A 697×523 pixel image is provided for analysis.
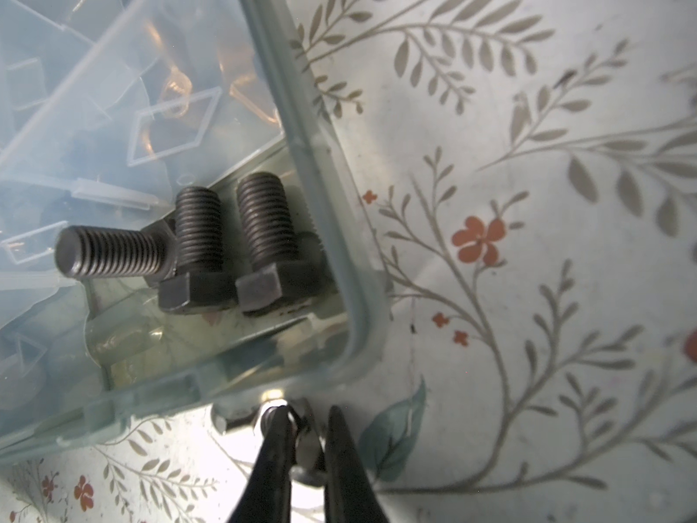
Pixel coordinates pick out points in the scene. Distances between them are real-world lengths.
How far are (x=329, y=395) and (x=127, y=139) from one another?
92 mm

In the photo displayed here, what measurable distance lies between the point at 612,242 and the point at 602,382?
0.101ft

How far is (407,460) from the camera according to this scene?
9.1 cm

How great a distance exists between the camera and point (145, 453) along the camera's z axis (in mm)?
124

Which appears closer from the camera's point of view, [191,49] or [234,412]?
[191,49]

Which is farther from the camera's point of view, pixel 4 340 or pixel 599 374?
pixel 4 340

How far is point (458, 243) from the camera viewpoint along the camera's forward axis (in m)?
0.09

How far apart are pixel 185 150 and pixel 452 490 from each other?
0.12 m

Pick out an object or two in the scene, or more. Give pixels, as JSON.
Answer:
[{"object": "organizer case", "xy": [314, 181]}]

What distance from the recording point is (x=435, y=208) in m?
0.09

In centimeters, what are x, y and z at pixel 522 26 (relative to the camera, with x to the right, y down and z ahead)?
(4.5, -5.7, 8.2)

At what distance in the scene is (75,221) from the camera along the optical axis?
3.53 inches

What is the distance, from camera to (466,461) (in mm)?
87

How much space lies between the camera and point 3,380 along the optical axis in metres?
0.13

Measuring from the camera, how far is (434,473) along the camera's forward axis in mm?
89

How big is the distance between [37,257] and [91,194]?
0.05m

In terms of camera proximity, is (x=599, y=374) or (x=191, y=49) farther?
(x=599, y=374)

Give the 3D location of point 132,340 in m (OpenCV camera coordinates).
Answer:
(-0.102, 0.034, 0.125)
